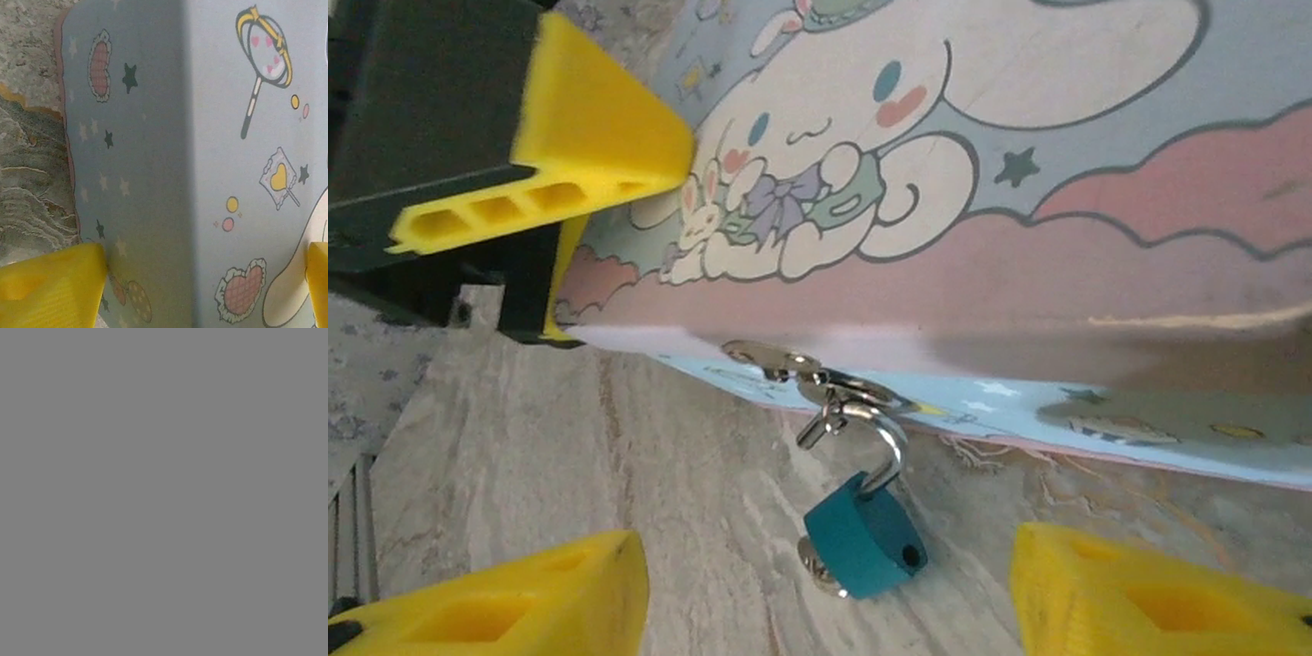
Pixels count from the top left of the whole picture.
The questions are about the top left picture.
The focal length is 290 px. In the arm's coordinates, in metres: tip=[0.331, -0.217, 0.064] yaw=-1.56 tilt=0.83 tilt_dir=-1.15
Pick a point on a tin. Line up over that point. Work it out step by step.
Tin: pixel (182, 120)
Where the gripper would land: (200, 257)
Offset right in the image: about -0.026 m
Offset up in the image: about 0.046 m
Image right, in the arm's axes = (cos(yaw), sin(yaw)) = (cos(-1.56), sin(-1.56)) = (0.011, -1.000)
Image up, in the arm's axes = (-sin(yaw), cos(yaw)) = (1.000, 0.011)
Move = offset right * image right + offset up * image up = -0.026 * (0.011, -1.000) + 0.046 * (1.000, 0.011) = (0.046, 0.027) m
New position = tip + move = (0.331, -0.217) + (0.046, 0.027) = (0.377, -0.190) m
Distance to move = sqrt(0.046^2 + 0.027^2) = 0.053 m
Lined up before the move (within 0.02 m)? 0.053 >= 0.02, so no
